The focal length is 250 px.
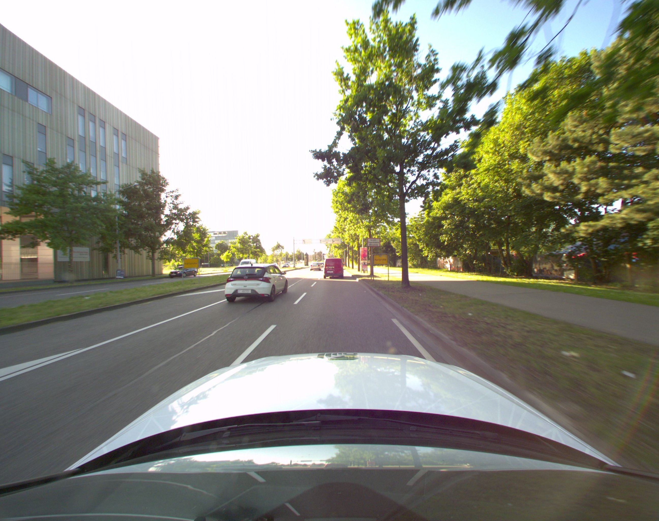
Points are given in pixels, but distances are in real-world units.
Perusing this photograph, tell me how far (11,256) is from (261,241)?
48.8m

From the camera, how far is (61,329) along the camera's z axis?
570 centimetres

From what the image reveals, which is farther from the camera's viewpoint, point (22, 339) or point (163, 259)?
point (163, 259)

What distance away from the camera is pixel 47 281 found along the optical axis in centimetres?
2536

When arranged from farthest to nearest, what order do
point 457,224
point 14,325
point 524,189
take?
1. point 457,224
2. point 524,189
3. point 14,325

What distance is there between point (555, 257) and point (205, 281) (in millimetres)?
24763

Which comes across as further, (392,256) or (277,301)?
(392,256)

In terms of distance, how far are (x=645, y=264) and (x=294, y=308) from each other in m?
17.4

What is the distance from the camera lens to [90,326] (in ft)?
19.8

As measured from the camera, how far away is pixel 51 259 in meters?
26.0

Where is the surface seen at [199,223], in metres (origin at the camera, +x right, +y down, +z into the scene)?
(-18.83, -4.83, 34.48)

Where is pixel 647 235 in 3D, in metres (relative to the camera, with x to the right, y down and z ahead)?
(13.13, -0.99, 10.33)

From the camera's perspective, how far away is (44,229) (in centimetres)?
1917

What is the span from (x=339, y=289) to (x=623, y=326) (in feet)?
31.3

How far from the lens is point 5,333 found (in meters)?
5.32

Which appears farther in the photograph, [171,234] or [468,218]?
[171,234]

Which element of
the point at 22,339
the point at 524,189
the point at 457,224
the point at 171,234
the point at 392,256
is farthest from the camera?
the point at 392,256

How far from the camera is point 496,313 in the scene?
237 inches

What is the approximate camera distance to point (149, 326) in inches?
233

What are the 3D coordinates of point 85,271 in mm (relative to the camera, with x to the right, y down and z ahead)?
(-29629, 1495, 29396)

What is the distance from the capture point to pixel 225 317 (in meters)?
6.68

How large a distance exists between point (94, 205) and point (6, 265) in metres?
15.7

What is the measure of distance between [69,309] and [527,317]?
12.4 m
